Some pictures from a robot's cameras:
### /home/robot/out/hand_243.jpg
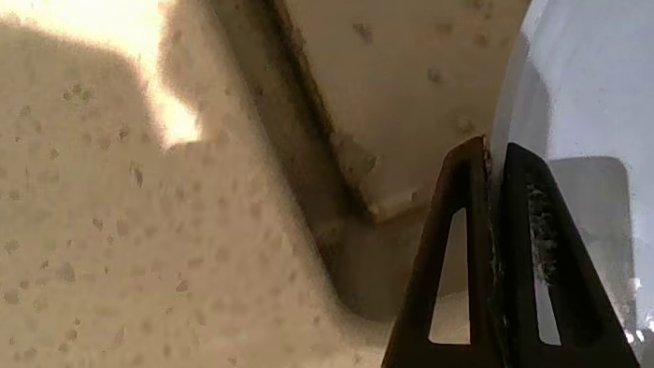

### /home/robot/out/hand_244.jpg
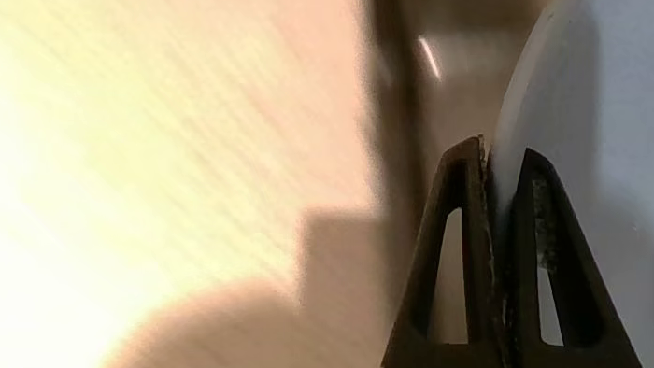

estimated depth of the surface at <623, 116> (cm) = 13.7
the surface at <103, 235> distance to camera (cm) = 21.3
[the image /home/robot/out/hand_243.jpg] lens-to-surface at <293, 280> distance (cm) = 15.9
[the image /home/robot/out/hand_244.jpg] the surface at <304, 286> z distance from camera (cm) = 19.8
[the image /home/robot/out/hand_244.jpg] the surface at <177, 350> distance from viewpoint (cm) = 19.9
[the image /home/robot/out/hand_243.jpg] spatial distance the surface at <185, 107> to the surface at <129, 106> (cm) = 1.3
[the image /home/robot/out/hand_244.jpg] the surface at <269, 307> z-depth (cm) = 19.7
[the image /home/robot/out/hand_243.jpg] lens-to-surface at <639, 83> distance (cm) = 13.2
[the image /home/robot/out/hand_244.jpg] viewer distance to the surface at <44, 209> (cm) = 21.8
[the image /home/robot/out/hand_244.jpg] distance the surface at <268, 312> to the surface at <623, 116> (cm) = 12.1
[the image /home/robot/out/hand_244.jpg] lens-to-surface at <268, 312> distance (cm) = 19.7
